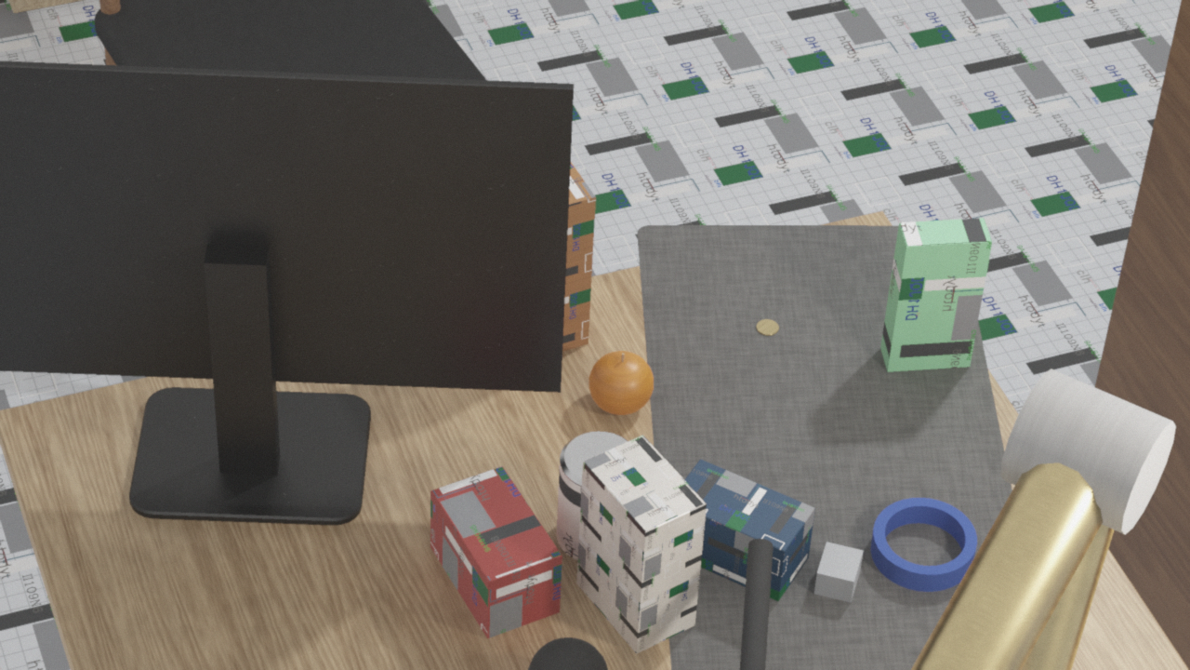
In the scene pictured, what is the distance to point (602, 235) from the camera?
4416 mm

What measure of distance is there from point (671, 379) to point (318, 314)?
412mm

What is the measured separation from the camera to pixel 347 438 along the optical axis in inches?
108.93

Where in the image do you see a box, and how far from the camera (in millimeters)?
[748,520], 2627 millimeters

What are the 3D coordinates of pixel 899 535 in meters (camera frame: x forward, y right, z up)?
(2.716, 0.289, -0.190)

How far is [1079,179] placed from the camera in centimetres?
455.8

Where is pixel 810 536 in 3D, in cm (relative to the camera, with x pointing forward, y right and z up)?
(266.5, 20.0, -18.7)

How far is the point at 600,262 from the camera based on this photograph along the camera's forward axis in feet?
14.34

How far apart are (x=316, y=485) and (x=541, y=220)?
37.6 centimetres

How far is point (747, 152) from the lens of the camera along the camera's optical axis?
4.58 metres

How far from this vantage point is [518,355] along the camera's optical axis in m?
2.65

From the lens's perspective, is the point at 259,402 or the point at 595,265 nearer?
the point at 259,402

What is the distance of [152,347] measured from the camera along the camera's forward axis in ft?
8.70

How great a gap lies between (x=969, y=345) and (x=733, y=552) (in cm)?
38.5

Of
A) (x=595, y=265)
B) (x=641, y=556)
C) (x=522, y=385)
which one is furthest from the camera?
(x=595, y=265)

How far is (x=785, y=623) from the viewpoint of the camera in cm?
263.2

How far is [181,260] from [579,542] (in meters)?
0.44
